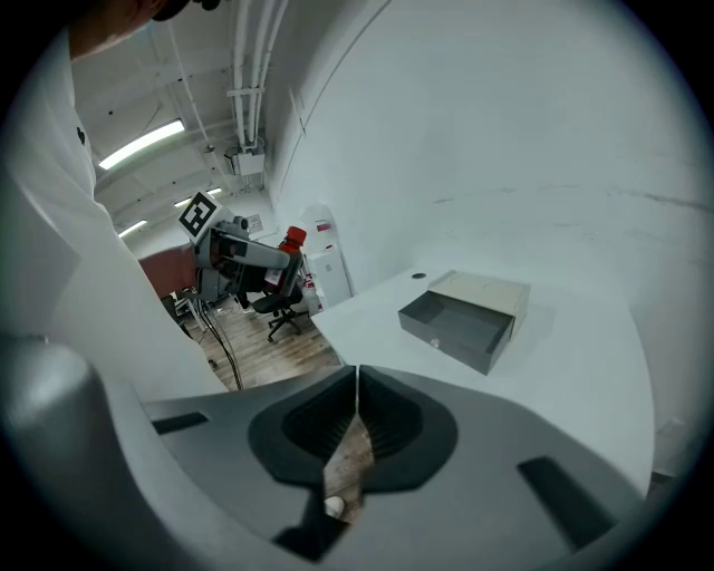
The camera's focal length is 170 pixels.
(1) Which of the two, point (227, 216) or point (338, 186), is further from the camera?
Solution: point (338, 186)
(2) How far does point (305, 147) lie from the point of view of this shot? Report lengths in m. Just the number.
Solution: 1.190
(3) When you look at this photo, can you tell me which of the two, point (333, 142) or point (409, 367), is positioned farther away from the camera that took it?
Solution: point (333, 142)
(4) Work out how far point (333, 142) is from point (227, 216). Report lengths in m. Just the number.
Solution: 1.063
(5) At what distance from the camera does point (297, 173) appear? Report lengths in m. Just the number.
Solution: 1.502
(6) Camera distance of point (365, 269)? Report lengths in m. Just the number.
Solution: 1.164
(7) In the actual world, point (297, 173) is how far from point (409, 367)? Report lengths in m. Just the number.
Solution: 1.907
